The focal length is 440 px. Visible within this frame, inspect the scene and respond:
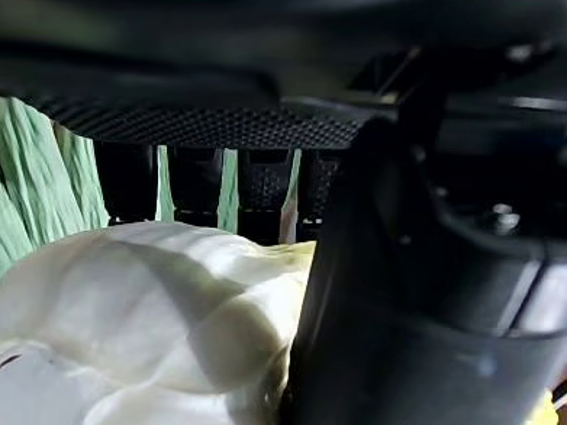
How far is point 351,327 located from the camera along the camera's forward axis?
0.060 m

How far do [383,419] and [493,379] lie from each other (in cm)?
1.6

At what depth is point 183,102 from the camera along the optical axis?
6.6 cm

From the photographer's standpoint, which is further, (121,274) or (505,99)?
(121,274)

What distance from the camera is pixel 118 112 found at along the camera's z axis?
0.264ft

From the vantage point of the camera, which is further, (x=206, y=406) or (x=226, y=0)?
(x=206, y=406)

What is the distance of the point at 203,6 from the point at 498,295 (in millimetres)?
45

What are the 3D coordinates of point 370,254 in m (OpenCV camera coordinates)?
(0.011, 0.006, 0.057)

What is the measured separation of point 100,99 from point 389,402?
0.060 meters

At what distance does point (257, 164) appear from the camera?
13.2 cm

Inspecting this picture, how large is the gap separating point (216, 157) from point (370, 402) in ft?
0.298

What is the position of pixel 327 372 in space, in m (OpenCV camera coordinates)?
(0.007, 0.025, 0.066)

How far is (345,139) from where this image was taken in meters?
0.091

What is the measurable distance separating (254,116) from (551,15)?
0.045 metres

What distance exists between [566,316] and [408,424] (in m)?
0.025

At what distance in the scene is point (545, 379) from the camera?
0.193 ft

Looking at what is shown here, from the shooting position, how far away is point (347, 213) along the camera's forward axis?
0.197ft

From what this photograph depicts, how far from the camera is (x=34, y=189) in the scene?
0.281 m

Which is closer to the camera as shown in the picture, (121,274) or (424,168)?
(424,168)

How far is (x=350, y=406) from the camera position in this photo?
0.211ft

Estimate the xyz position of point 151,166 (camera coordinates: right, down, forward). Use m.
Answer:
(-0.038, -0.013, 0.127)
